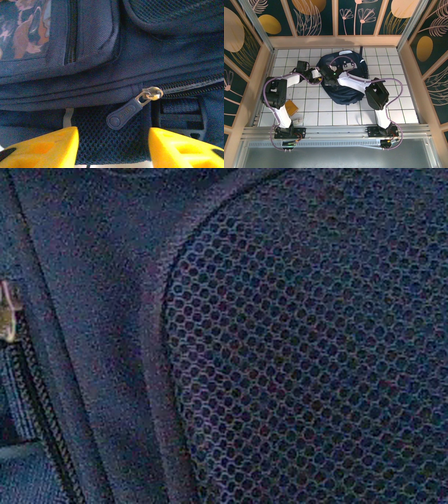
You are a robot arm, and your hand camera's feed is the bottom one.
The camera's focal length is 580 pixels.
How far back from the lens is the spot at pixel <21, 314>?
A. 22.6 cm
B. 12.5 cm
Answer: B.
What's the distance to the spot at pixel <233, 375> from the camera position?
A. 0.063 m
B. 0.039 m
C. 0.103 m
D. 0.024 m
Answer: C.
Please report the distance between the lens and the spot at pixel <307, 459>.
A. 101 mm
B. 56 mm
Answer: A.
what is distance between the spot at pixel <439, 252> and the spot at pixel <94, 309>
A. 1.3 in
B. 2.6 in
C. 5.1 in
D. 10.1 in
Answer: B.
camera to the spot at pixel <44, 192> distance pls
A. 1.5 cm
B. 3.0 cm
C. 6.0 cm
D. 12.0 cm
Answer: D.
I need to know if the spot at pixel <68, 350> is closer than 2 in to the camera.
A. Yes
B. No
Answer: B.
